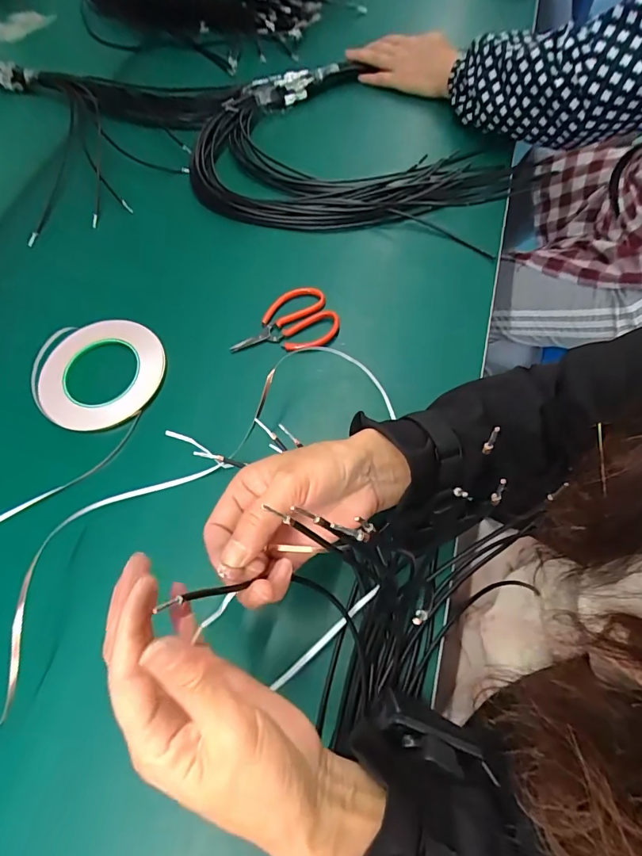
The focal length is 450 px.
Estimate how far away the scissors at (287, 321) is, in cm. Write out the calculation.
Opposite edges: (229, 349), (339, 331)
Physical size across the line of sight ≈ 11.7 cm
Apparent size = √((339 − 229)² + (349 − 331)²) = 111 px
Depth = focal length × physical size ÷ apparent size = 450 × 11.7 ÷ 111 = 47.4 cm
